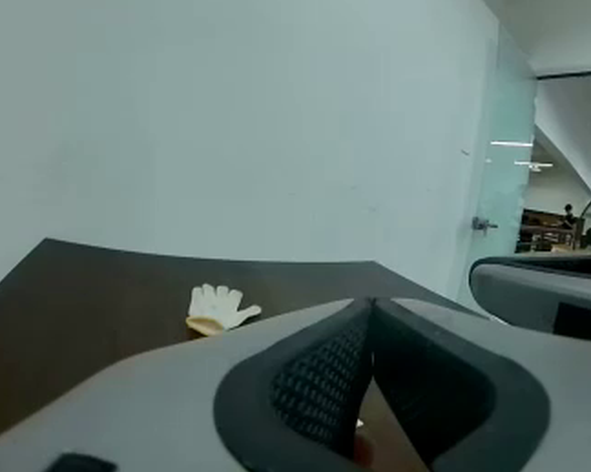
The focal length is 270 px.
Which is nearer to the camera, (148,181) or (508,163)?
(148,181)

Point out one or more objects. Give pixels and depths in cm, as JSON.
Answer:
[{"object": "white work glove", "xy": [219, 307], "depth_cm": 67.4}]

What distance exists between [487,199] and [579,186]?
4.58m

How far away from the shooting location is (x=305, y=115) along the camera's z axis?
0.97 metres

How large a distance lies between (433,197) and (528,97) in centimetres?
159.0

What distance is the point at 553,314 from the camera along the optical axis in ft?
0.30

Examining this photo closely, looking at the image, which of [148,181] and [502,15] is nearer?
[148,181]

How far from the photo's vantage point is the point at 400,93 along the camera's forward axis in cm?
112.5

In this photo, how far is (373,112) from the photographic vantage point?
109.0 centimetres

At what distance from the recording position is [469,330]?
0.252 ft

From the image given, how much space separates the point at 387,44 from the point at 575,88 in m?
4.06

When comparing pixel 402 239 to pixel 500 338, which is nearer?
pixel 500 338

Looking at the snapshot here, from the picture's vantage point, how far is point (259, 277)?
0.91 meters

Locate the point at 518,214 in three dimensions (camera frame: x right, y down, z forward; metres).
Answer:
(1.921, -0.102, 1.907)

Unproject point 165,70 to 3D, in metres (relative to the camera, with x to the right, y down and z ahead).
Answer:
(-0.428, -0.477, 0.747)

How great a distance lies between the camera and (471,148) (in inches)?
58.29

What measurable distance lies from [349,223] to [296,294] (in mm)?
483

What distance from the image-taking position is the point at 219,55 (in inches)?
31.11
